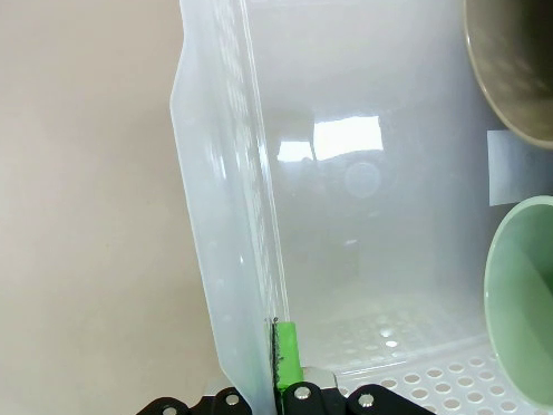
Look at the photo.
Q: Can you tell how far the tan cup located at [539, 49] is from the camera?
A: The camera is 14.7 cm from the tan cup located at [539, 49].
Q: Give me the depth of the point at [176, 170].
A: About 21.6 cm from the camera.
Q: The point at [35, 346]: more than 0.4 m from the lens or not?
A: No
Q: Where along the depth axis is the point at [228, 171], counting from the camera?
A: Approximately 9.4 cm.
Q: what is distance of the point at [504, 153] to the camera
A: It's 19.3 cm away.
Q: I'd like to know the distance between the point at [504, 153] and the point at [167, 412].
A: It comes to 20.0 cm.
